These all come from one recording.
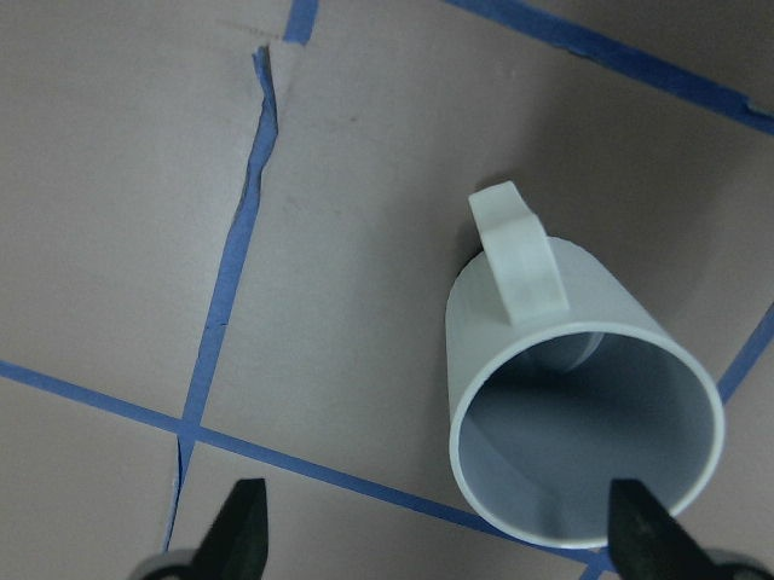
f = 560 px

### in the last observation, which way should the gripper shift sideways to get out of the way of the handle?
left

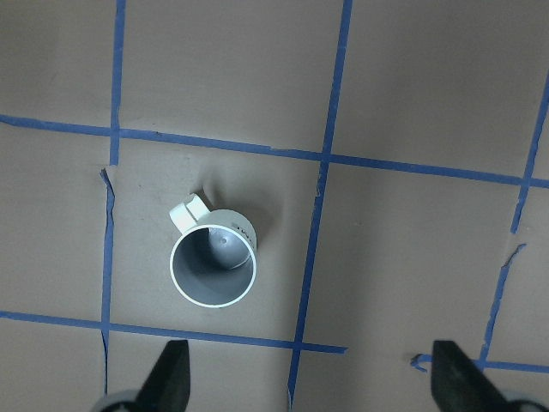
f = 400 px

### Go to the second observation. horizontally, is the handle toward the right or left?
left

